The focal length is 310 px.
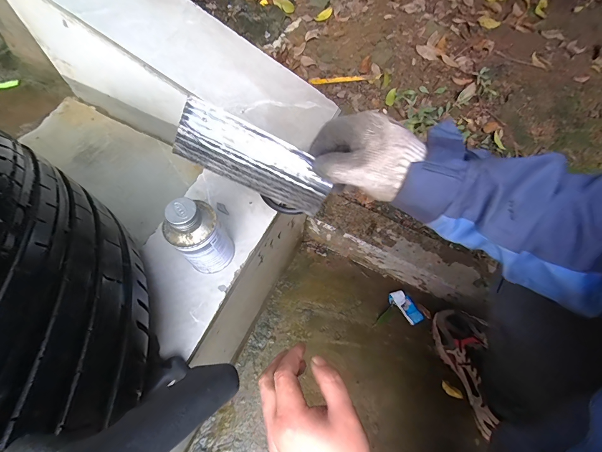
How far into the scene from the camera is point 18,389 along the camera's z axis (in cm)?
19.1

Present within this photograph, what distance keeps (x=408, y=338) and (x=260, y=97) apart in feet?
2.066

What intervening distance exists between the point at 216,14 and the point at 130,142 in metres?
0.505

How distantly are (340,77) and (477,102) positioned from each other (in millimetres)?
391

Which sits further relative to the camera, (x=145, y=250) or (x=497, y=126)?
(x=497, y=126)

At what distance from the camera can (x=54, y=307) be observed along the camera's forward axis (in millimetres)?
229

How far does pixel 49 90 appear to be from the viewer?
664mm

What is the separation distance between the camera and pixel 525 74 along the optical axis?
3.000ft

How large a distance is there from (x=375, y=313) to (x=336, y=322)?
0.102 metres

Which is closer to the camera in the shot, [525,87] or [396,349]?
[396,349]

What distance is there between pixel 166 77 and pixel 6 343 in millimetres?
421

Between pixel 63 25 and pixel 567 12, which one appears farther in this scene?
pixel 567 12

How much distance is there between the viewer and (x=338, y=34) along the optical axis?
939mm

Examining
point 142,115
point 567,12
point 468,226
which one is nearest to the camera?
point 468,226

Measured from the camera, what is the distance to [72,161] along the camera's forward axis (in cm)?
60.6

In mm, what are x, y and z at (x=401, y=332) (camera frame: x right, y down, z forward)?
(245, 259, 754)

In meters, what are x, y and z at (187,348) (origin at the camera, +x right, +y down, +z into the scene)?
(-0.142, 0.153, 0.387)

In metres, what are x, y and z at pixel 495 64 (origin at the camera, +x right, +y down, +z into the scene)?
(0.587, -0.486, 0.933)

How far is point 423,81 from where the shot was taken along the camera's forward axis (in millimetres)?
906

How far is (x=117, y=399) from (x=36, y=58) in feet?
2.310

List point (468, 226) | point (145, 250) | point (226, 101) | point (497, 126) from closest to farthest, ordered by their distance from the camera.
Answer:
point (468, 226)
point (145, 250)
point (226, 101)
point (497, 126)

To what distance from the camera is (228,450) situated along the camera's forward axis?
0.639 meters

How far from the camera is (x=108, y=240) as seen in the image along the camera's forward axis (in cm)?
33.0
